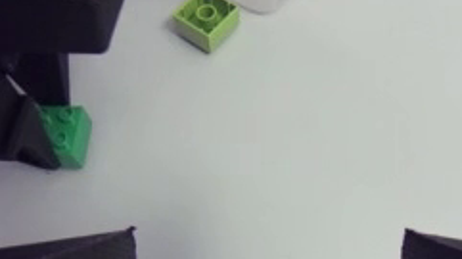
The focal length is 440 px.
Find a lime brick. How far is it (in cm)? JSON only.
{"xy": [206, 18], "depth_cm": 28.7}
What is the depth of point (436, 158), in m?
0.262
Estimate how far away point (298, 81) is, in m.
0.281
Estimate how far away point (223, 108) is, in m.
0.271
